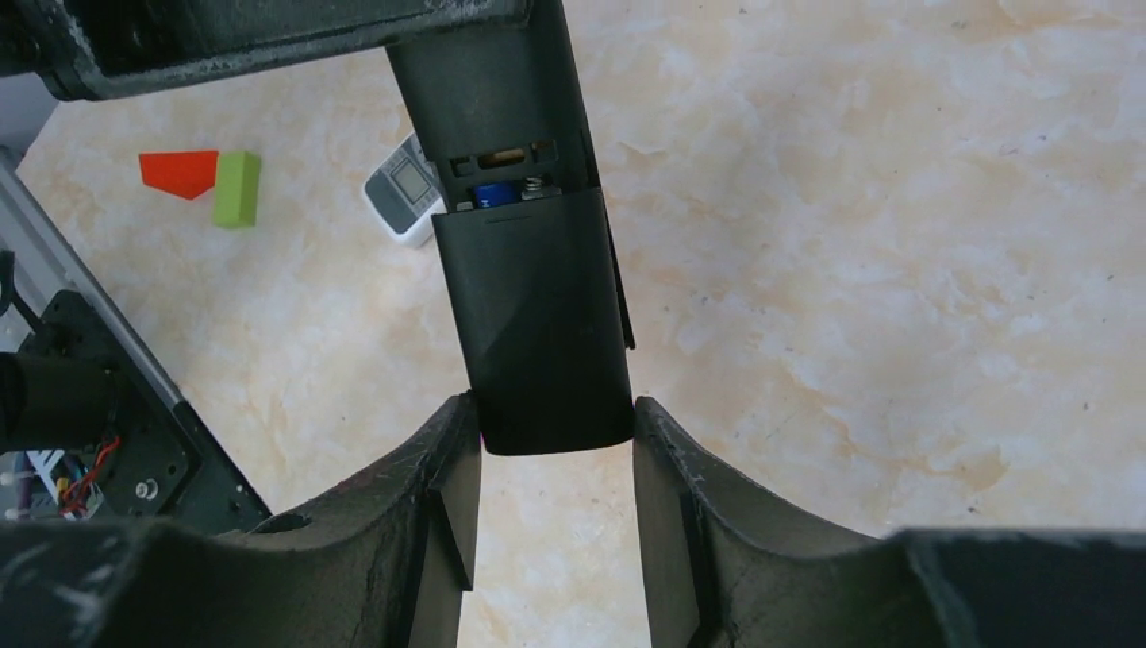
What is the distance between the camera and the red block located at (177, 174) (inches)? 15.8 inches.
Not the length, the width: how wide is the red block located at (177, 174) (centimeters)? 3.0 centimeters.
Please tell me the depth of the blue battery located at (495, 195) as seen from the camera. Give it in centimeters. 12.6 centimeters.
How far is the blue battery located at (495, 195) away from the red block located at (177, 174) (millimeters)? 384 millimeters.
